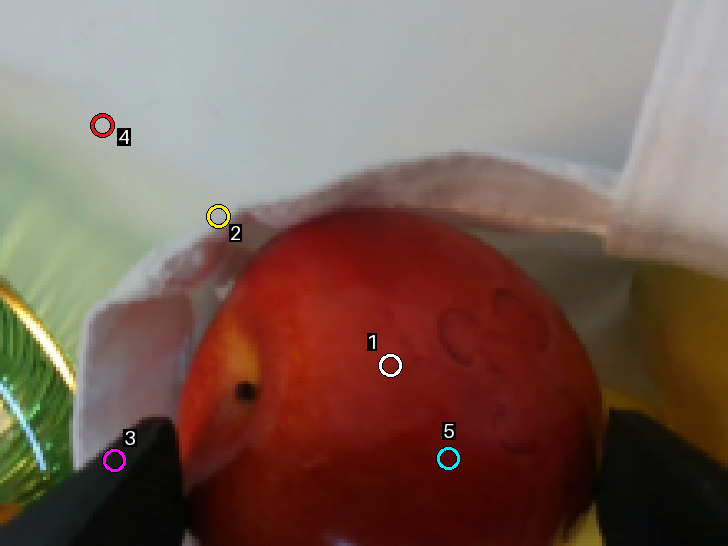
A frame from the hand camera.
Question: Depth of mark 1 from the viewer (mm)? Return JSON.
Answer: {"estimate_mm": 97}

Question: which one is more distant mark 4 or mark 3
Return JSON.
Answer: {"estimate": "mark 4"}

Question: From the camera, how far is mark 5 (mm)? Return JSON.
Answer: {"estimate_mm": 97}

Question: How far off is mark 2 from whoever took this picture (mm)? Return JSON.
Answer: {"estimate_mm": 190}

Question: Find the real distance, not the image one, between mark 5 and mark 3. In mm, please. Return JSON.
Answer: {"estimate_mm": 46}

